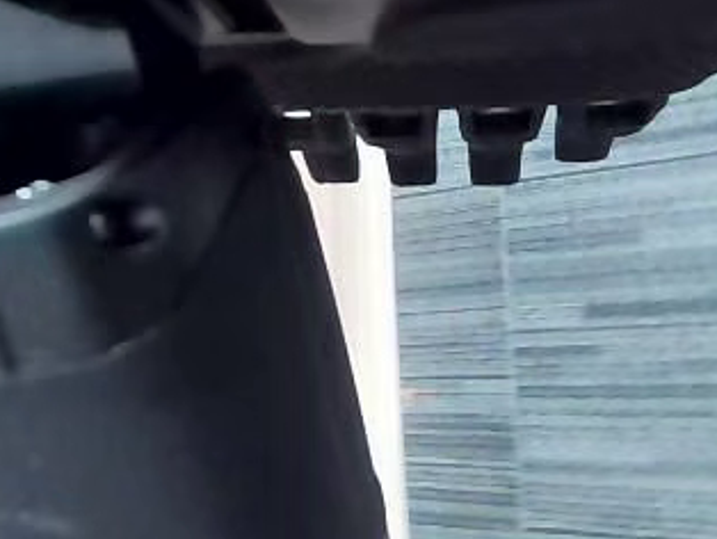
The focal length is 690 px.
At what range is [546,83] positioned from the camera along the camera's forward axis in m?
0.067

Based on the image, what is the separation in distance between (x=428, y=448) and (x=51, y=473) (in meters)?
0.618

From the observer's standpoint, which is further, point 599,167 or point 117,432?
point 599,167

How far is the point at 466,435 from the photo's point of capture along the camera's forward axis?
63.2 cm

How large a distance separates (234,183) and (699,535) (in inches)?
23.35

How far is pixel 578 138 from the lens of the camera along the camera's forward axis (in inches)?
4.09

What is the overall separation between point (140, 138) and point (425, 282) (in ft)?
2.006

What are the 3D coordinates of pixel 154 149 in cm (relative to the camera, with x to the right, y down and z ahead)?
(-1.6, -0.9, 5.5)

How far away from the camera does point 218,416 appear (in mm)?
62

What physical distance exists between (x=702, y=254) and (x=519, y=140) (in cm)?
51.4

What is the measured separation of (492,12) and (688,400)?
22.28 inches

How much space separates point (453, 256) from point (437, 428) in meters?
0.163

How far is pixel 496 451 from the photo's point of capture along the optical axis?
61.7 cm

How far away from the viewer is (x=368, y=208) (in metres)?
0.663

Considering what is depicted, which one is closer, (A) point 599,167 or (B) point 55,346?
(B) point 55,346

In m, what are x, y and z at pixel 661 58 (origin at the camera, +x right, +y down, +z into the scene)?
(0.028, -0.020, 0.062)

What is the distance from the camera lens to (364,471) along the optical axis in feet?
0.270

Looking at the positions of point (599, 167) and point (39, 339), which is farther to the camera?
point (599, 167)

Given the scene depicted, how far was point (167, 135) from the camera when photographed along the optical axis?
0.183ft

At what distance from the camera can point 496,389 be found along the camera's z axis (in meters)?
0.621

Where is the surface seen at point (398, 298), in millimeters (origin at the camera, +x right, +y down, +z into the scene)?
(41, 28, 675)
